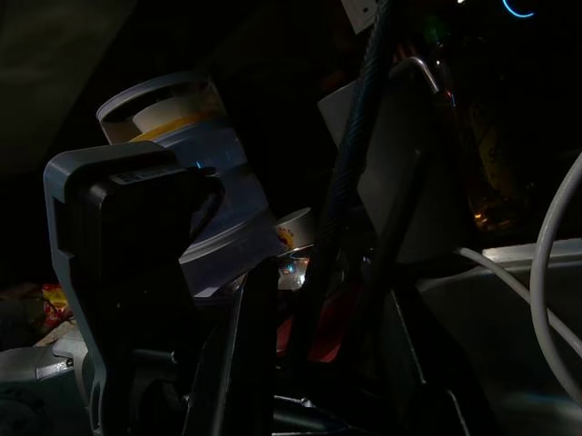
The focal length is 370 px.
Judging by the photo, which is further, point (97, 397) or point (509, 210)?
point (509, 210)

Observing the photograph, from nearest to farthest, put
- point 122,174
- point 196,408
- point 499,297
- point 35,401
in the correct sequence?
point 196,408, point 122,174, point 35,401, point 499,297

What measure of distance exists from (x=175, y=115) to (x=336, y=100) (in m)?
0.406

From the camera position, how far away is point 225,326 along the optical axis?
0.262 ft

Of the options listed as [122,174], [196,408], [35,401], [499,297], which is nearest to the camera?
[196,408]

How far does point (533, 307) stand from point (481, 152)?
0.200m

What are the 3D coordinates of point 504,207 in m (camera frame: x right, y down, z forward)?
(0.242, -0.004, 0.424)

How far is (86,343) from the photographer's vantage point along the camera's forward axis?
0.465 feet

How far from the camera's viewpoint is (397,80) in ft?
1.321

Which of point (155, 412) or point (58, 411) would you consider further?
point (58, 411)

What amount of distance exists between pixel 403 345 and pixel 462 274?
1.293 ft

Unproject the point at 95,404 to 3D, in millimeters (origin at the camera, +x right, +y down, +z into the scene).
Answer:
(-75, 74, 142)

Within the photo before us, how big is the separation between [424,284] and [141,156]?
15.89 inches

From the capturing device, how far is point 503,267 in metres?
0.399

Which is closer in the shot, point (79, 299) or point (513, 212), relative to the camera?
point (79, 299)

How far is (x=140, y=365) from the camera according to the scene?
13.7cm

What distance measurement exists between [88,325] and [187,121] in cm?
63.3

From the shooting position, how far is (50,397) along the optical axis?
0.623ft

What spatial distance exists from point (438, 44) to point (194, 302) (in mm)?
410

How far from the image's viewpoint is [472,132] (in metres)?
0.415

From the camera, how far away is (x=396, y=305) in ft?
0.287

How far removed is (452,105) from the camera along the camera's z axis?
0.417 m

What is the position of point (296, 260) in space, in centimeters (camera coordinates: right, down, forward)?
(0.5, 6.1, 46.4)
